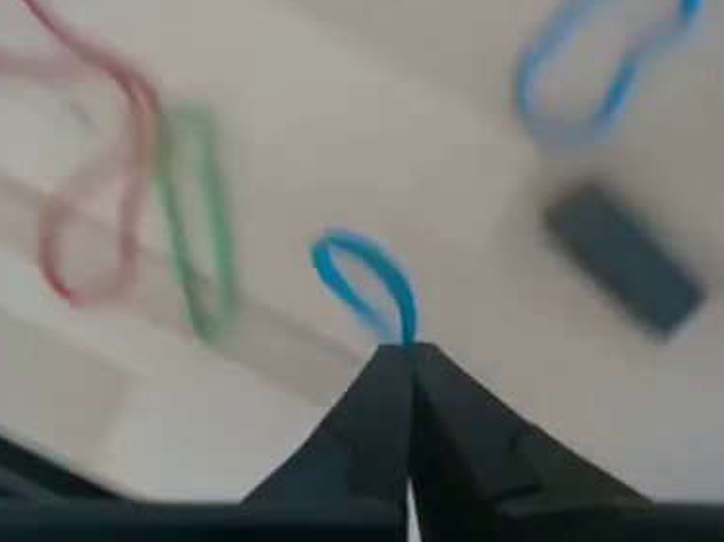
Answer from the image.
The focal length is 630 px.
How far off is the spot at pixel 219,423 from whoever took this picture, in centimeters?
23 centimeters
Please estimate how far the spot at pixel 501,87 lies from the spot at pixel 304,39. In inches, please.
3 inches
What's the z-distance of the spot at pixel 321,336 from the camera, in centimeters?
23 centimeters
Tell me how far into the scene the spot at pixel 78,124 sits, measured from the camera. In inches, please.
8 inches
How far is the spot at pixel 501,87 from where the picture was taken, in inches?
8 inches
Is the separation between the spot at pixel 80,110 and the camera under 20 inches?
Yes
